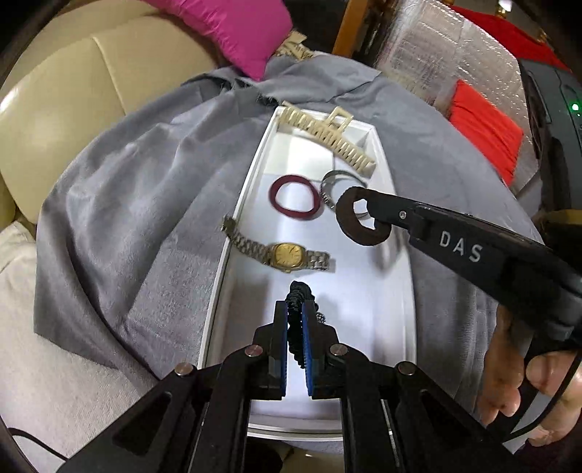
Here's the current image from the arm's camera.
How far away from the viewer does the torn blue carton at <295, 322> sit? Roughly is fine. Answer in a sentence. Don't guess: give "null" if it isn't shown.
null
